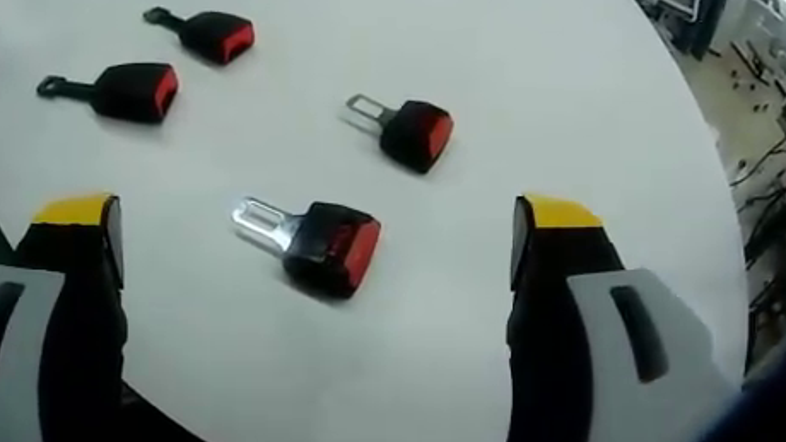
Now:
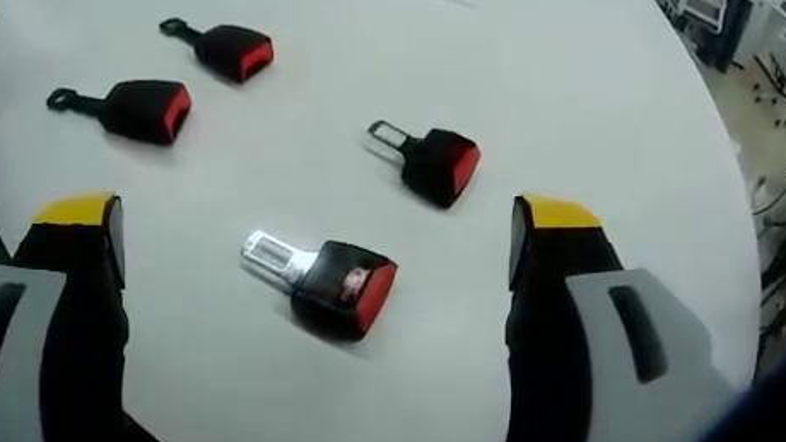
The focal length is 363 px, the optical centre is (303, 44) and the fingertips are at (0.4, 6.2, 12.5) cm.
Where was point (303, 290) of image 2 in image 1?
[293, 250]
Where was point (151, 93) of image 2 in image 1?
[140, 74]
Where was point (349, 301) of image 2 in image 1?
[337, 257]
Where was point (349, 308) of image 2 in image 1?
[338, 264]
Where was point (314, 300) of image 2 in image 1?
[305, 257]
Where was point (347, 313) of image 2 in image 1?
[336, 270]
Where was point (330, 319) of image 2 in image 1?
[321, 277]
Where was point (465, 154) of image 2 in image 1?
[438, 122]
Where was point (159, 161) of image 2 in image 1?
[149, 139]
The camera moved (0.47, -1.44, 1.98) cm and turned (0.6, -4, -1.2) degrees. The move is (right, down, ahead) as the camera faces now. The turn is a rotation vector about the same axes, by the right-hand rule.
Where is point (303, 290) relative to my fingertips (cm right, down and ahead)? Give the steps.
Match in image 1: (293, 250)
Lens distortion: too large to triangulate
Depth: about 16.3 cm
Right of the camera: about 0.0 cm
Down from the camera: about 13.3 cm
From the fingertips = (right, down, depth) - fingertips = (0.0, 13.3, 16.3) - (0.4, 6.2, 12.5) = (-0.4, 7.1, 3.8) cm
Is that point where the fingertips would close? no
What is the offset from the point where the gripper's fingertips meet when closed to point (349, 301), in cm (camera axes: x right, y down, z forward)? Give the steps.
Match in image 1: (337, 257)
Lens distortion: too large to triangulate
Depth: about 15.2 cm
Right of the camera: about 2.4 cm
Down from the camera: about 13.3 cm
From the fingertips = (right, down, depth) - fingertips = (2.4, 13.3, 15.2) - (0.4, 6.2, 12.5) = (2.0, 7.1, 2.7) cm
Is that point where the fingertips would close? no
